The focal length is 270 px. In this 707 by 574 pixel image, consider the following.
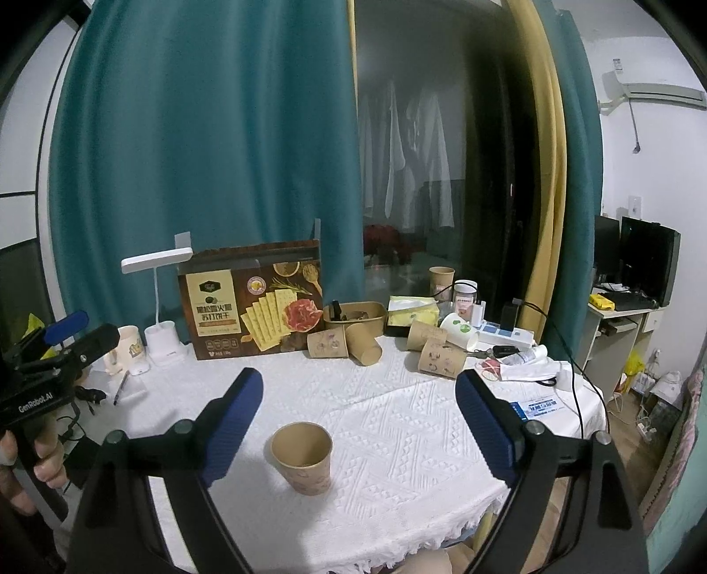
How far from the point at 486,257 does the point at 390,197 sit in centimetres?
56.0

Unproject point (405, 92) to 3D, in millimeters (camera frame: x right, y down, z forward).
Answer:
(253, -1067, 1116)

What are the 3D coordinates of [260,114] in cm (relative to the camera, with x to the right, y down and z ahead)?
(-24.2, -45.7, 54.0)

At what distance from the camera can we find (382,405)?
454 mm

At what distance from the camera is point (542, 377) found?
44.8 cm

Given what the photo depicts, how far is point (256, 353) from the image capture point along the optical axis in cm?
61.2

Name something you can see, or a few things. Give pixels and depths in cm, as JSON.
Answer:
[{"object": "matt brown paper cup", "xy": [303, 457], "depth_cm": 31.2}, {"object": "white tablecloth", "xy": [398, 424], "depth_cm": 40.7}]

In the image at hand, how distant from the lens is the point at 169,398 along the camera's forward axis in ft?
1.412

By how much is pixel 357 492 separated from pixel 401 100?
60.60 inches

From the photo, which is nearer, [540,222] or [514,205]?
[540,222]

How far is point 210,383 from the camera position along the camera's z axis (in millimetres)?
497

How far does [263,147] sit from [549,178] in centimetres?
96.8

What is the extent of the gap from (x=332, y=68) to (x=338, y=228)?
0.415m

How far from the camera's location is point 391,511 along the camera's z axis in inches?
10.03

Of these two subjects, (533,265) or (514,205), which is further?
(514,205)

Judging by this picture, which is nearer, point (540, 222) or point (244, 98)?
point (244, 98)

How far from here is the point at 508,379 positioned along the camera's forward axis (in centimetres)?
47.3

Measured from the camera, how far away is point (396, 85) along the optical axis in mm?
1075
